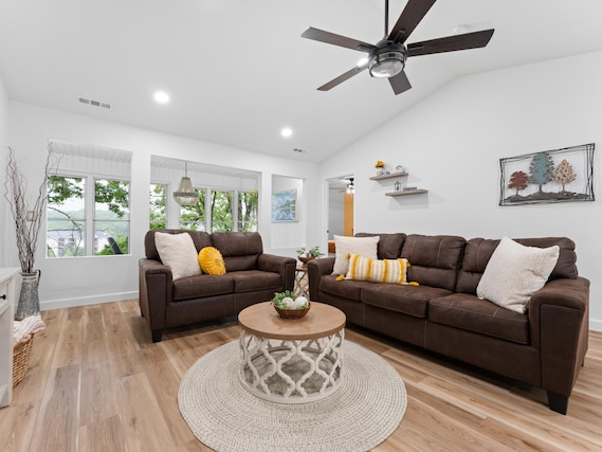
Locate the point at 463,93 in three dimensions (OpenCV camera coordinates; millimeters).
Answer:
(2173, -1771, 3912)

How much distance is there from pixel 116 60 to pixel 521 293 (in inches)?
161

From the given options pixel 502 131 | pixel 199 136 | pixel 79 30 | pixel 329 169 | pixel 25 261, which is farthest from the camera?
pixel 329 169

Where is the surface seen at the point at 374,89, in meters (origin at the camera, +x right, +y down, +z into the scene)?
(1.00, -1.88, 3.98)

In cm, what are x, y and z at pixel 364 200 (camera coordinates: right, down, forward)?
(111, -45, 512)

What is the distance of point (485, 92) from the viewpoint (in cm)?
372

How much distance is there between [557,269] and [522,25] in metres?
2.31

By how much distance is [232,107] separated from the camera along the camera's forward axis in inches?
154

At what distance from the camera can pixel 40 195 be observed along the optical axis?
10.8 ft

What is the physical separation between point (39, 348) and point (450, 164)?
4956 mm

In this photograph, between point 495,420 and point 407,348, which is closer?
point 495,420

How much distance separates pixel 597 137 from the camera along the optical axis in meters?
3.00

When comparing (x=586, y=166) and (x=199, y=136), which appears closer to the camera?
(x=586, y=166)

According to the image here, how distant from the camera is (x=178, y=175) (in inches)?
251

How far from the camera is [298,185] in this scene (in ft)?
21.5

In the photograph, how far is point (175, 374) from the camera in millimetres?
2030

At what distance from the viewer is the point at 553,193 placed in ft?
10.6

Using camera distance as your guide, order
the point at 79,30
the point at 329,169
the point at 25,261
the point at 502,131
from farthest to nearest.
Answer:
the point at 329,169 → the point at 502,131 → the point at 25,261 → the point at 79,30

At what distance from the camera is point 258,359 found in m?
2.21

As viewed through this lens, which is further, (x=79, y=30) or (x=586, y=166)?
(x=586, y=166)

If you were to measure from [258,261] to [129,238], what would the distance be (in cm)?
185

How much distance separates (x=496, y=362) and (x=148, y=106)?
14.3 feet

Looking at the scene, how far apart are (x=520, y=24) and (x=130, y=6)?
3.54 meters
